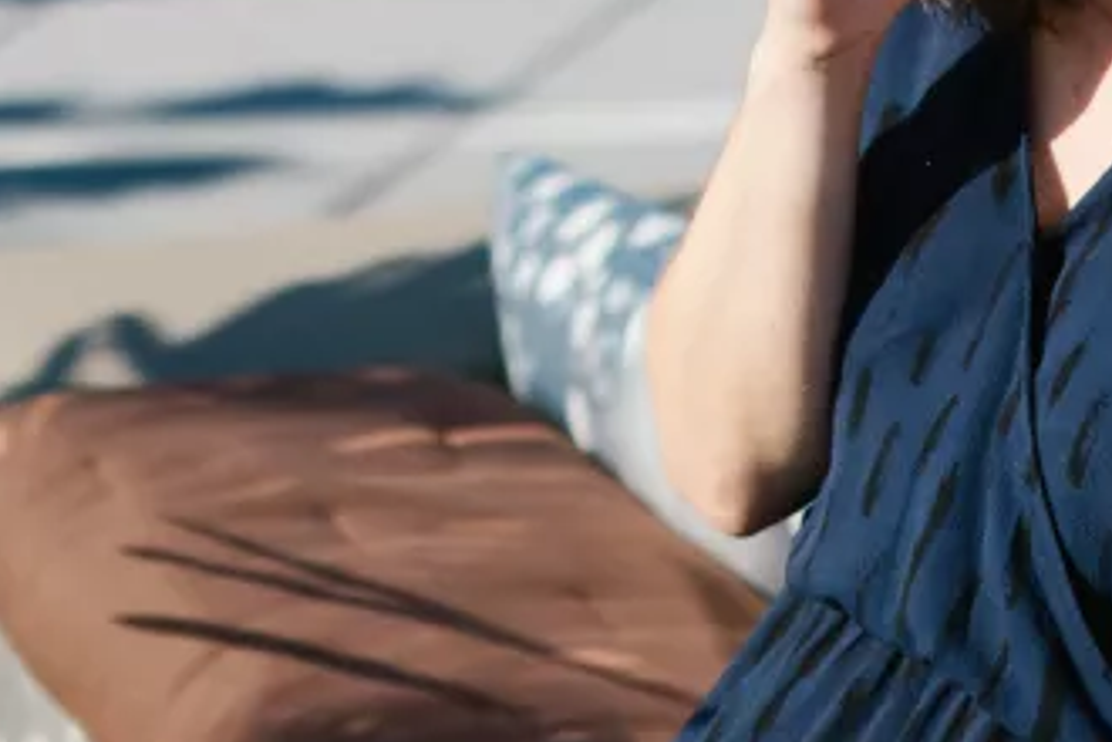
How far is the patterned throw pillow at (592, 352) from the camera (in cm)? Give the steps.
Edges: (509, 166), (770, 594)
True span ~ 35.3 cm
Span in pixels = sqrt((770 - 509)**2 + (594 - 166)**2) = 501 px
Focal length ~ 4360 px
Distance = focal length * true span / span in pixels = 4360 * 35.3 / 501 = 307.2 cm
